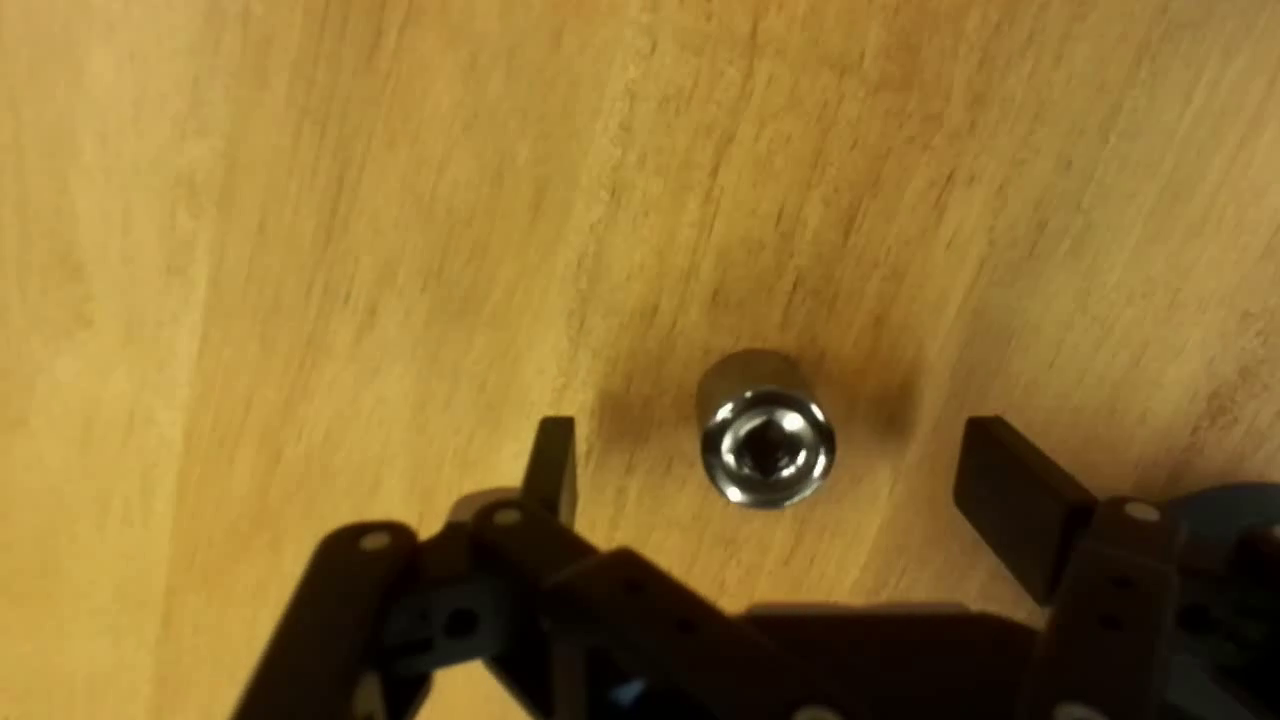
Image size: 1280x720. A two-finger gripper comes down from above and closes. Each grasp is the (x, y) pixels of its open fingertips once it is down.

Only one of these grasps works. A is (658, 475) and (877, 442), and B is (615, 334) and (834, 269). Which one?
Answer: A

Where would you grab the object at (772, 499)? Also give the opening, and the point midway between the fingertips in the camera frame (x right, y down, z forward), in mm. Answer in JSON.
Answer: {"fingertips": [[654, 448], [865, 388]], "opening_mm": 50, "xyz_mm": [26, 13, 168]}

